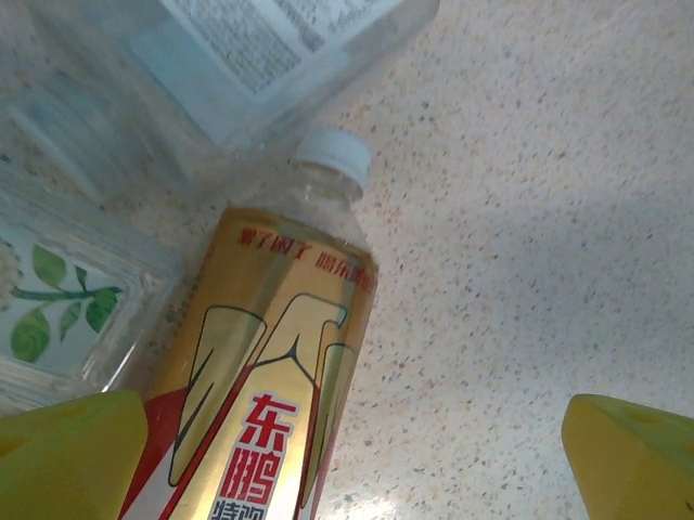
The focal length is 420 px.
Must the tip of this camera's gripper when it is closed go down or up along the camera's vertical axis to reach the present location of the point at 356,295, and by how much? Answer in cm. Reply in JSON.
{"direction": "up", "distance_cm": 2.2}

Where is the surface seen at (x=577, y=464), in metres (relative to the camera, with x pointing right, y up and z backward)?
(0.048, -0.043, -0.087)

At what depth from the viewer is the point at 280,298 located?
0.418ft

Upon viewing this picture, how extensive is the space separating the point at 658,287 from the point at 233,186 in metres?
0.310

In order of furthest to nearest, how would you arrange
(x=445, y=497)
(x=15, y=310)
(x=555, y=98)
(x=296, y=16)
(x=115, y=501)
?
1. (x=555, y=98)
2. (x=445, y=497)
3. (x=296, y=16)
4. (x=15, y=310)
5. (x=115, y=501)

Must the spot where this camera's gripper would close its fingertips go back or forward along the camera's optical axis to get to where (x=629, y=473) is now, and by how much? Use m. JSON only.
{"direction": "back", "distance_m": 0.022}

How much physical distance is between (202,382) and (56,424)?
4.8 centimetres

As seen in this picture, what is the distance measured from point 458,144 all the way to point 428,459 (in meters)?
0.173

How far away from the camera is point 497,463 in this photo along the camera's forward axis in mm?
235

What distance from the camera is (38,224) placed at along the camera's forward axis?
0.363 feet

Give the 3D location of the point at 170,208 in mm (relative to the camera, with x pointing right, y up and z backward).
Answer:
(-74, 21, -176)

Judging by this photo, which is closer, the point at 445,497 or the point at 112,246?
the point at 112,246

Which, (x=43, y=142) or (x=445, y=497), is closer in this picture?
(x=43, y=142)

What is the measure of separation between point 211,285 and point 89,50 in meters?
0.080

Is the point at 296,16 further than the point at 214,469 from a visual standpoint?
Yes

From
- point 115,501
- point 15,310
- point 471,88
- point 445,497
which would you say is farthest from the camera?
point 471,88

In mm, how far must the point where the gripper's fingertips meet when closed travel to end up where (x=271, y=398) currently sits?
37

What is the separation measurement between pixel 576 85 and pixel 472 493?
271 mm

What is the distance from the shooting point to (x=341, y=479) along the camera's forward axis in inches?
7.75

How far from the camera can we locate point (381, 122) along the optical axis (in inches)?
8.73

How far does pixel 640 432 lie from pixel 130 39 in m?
0.163

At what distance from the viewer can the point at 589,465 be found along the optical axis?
0.083 meters

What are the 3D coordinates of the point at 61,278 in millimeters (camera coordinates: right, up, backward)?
(-75, -5, -109)

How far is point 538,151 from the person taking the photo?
0.268 m

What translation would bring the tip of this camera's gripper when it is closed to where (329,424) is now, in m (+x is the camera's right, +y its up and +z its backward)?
(-0.007, -0.017, -0.039)

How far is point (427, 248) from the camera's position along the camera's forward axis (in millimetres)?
227

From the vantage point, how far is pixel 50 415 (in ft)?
0.252
